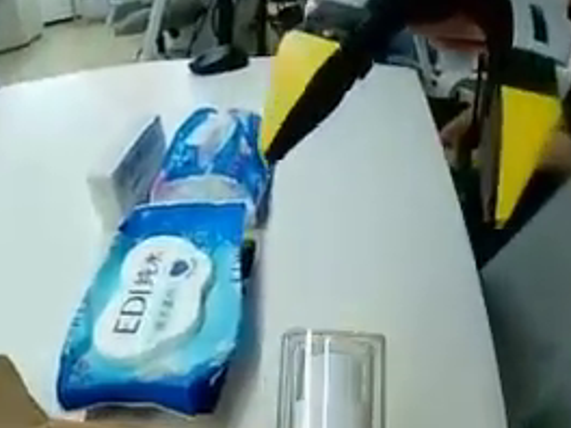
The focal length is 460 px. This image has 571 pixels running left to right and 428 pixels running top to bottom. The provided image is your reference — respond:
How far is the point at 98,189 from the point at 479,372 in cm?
34.6

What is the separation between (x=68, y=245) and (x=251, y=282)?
7.38 inches

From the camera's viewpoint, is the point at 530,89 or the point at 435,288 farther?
the point at 435,288

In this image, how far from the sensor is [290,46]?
5.77 inches

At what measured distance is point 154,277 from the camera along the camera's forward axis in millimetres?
311

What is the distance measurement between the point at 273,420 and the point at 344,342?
184 mm

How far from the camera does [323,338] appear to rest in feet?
0.36

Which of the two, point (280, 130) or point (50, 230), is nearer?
point (280, 130)

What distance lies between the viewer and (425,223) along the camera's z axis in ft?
1.36

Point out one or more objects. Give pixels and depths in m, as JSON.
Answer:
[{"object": "blue wipes pack", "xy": [158, 305], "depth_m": 0.290}, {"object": "small white carton", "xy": [126, 169], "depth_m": 0.403}]

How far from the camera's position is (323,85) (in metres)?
0.14

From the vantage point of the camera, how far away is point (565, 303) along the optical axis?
0.954ft

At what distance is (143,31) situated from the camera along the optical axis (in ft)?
7.39

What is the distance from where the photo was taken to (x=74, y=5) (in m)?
3.86

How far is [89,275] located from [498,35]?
1.142ft

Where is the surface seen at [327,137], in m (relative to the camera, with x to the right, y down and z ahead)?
(0.048, -0.093, 0.539)

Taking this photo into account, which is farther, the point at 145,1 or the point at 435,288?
the point at 145,1

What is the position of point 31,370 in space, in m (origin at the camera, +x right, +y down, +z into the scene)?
(-0.197, 0.105, 0.294)
